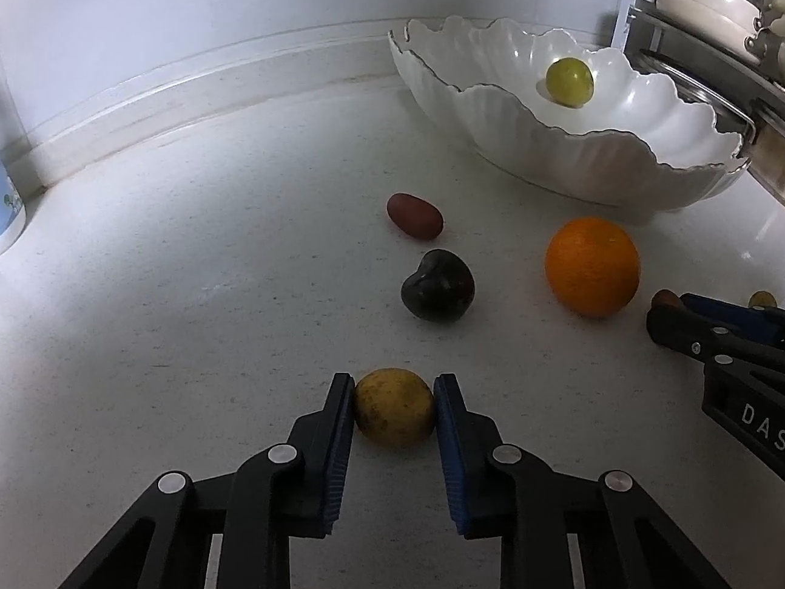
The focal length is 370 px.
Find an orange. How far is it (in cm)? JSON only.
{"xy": [591, 258], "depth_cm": 13.5}
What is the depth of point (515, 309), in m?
0.16
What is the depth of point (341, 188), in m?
0.21
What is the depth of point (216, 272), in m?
0.17
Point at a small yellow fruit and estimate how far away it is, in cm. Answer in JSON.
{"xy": [392, 401], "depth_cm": 10.3}
